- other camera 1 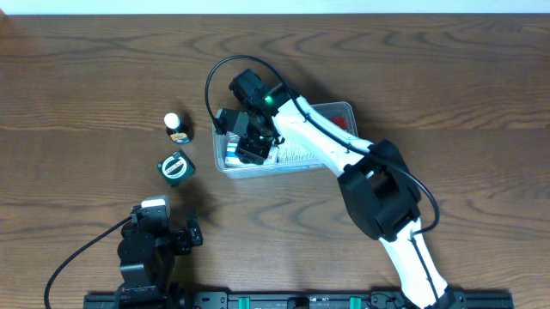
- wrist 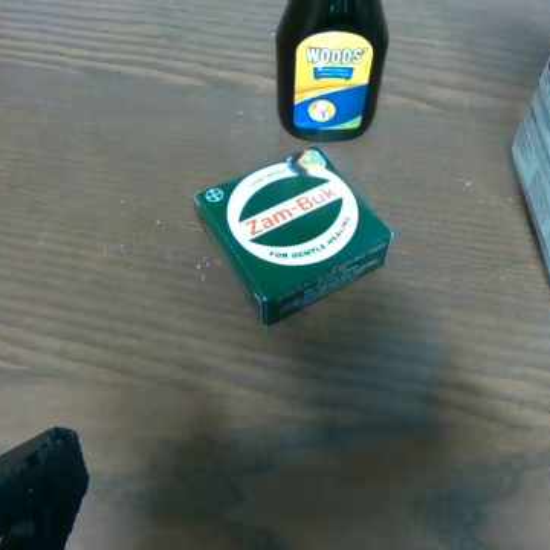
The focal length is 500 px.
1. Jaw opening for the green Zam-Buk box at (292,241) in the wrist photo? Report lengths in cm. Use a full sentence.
Measured across, the green Zam-Buk box at (292,241) in the wrist photo comes to 6.3 centimetres.
